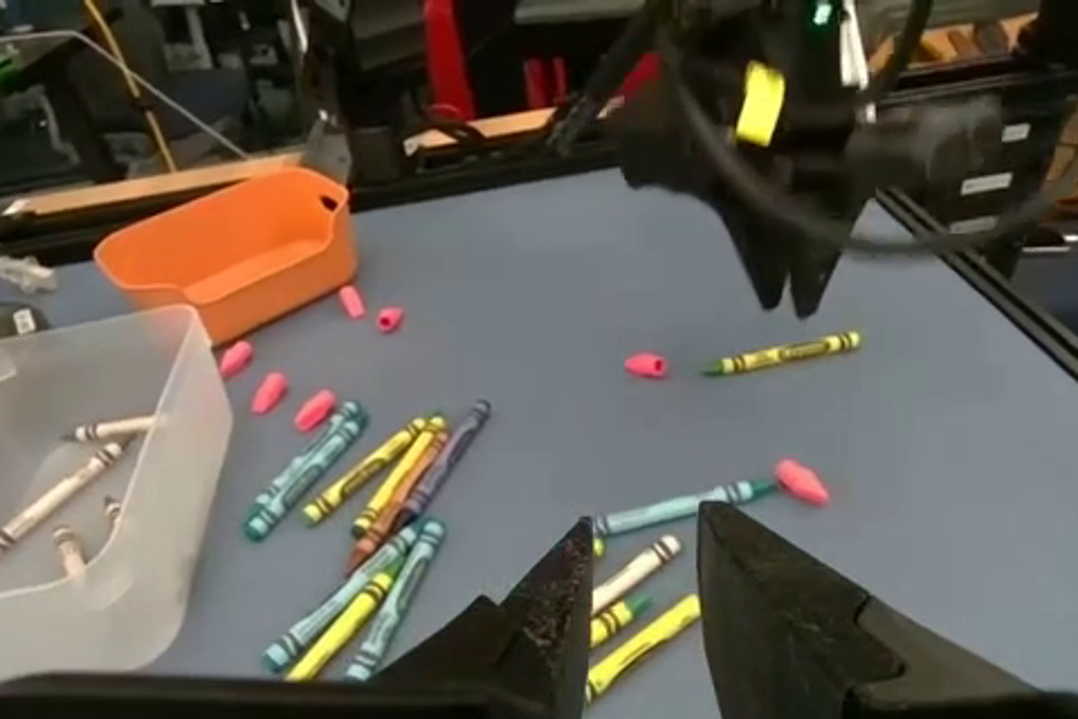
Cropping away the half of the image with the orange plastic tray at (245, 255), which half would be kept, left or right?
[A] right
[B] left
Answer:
[A] right
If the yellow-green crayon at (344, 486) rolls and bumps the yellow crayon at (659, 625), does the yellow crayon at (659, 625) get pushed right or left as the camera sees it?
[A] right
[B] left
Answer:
[A] right
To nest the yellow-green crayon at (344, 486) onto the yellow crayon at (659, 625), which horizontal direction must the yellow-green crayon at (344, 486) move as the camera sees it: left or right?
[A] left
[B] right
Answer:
[B] right
